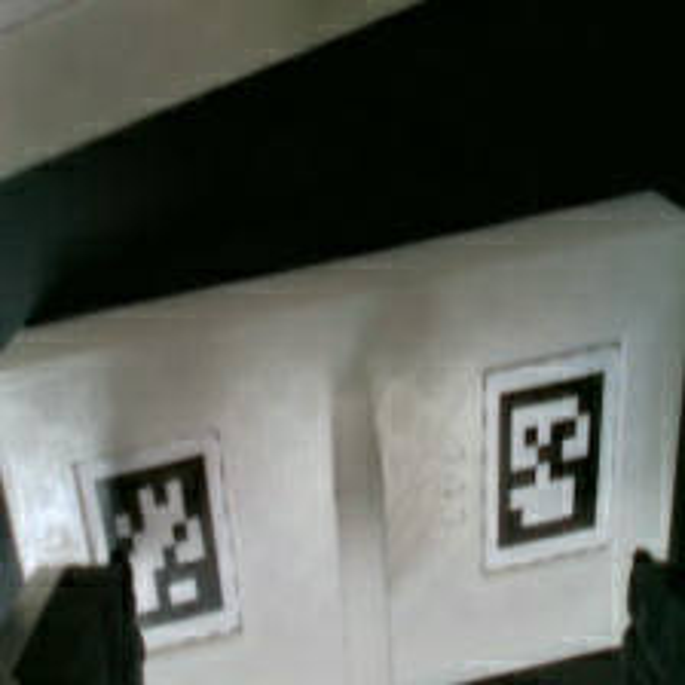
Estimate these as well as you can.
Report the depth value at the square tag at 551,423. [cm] 9.1 centimeters
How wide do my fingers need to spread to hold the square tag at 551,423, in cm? 2.5 centimeters
